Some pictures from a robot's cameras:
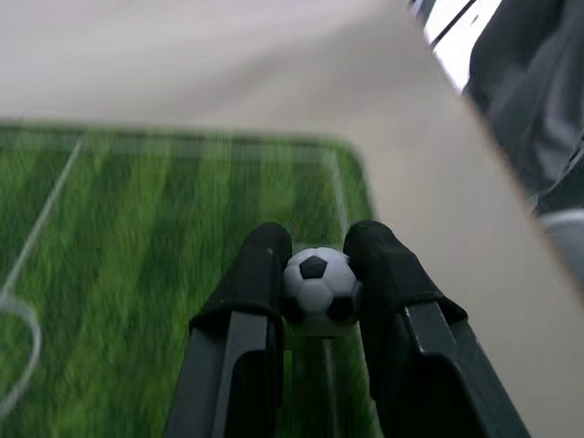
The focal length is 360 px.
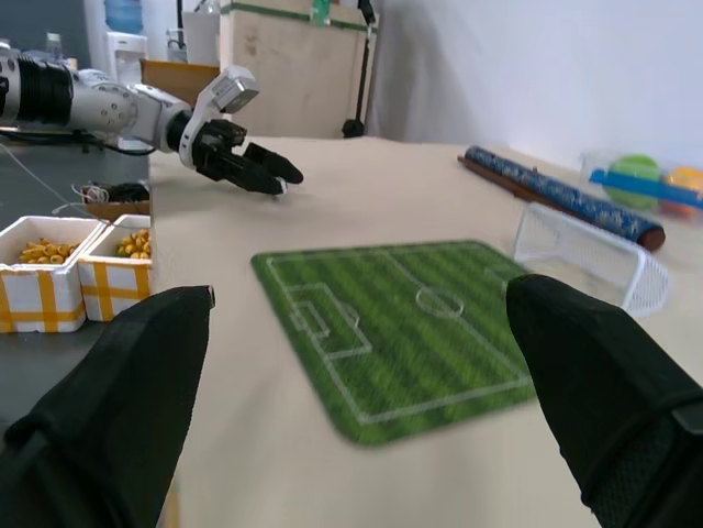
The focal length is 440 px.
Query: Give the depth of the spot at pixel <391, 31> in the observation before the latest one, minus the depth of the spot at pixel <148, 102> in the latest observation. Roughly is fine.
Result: -210 mm
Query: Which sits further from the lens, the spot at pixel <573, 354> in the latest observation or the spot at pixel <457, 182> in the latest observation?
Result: The spot at pixel <457, 182> in the latest observation
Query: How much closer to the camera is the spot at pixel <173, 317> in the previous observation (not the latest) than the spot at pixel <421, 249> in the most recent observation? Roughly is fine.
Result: 295 mm
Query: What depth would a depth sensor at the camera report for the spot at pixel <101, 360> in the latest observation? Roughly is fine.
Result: 66 mm
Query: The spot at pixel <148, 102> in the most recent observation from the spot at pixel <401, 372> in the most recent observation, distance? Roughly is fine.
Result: 412 mm
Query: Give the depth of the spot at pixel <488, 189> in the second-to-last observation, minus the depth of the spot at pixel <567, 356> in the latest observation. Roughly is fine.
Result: 90 mm
